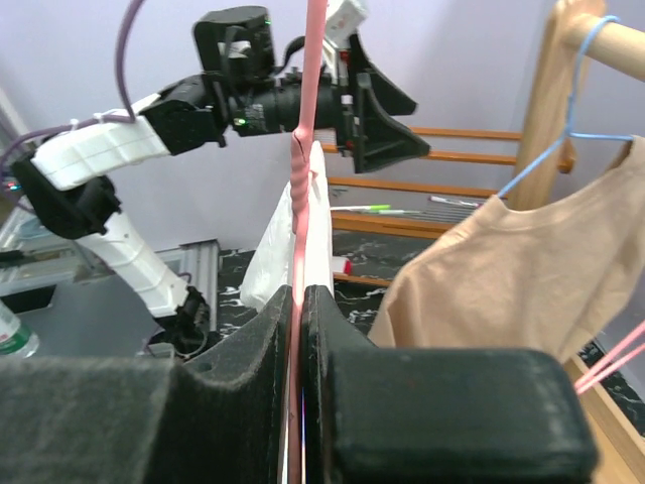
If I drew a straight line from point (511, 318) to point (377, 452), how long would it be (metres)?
Around 0.554m
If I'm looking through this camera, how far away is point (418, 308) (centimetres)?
Around 45.6cm
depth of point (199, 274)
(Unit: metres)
Around 0.943m
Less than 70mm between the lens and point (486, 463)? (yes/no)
Yes
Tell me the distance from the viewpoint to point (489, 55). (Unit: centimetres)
Around 80.8cm
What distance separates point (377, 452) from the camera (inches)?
Around 1.3in
